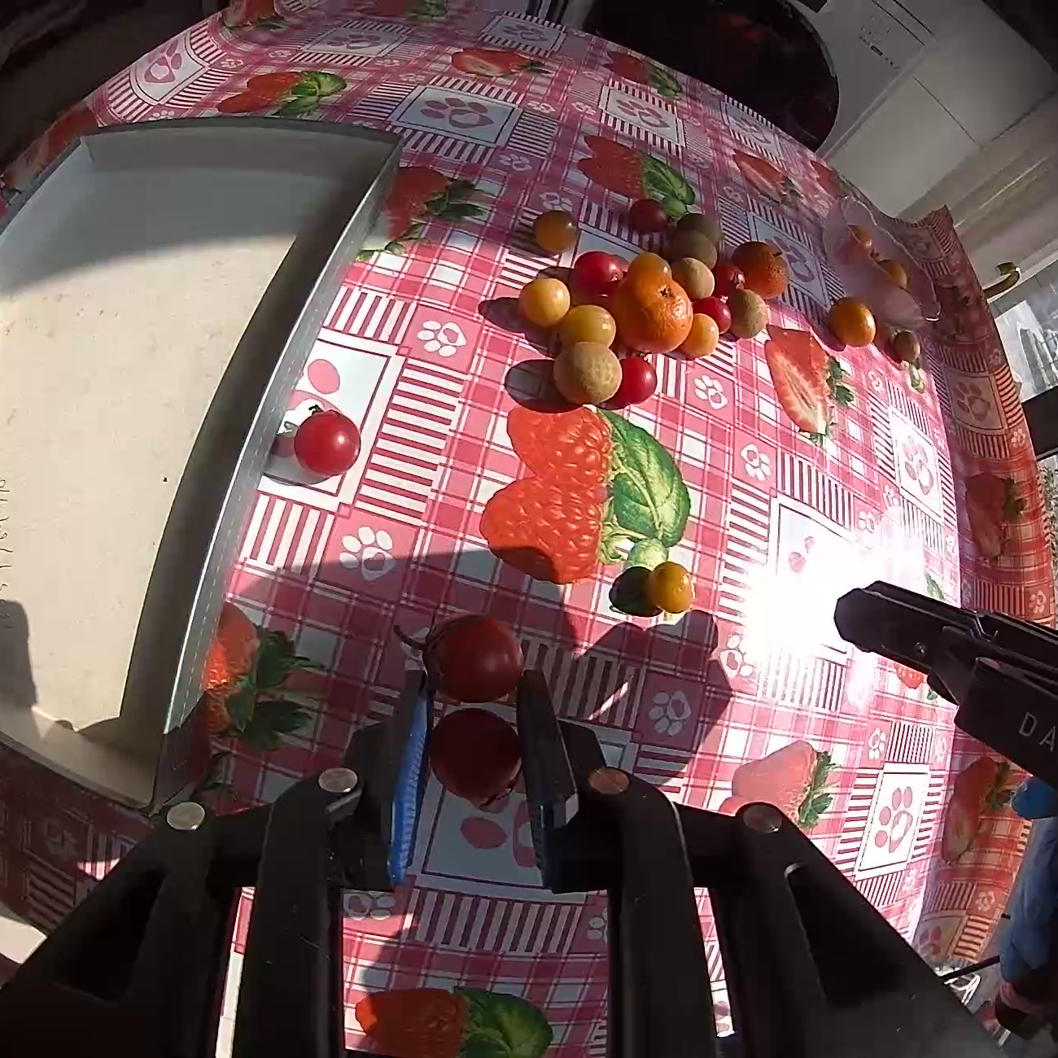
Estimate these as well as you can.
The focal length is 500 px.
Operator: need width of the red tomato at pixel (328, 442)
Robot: 2.3 centimeters
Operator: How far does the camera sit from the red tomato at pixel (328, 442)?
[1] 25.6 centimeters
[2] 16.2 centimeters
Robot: [2] 16.2 centimeters
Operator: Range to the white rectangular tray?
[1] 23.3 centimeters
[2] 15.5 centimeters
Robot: [2] 15.5 centimeters
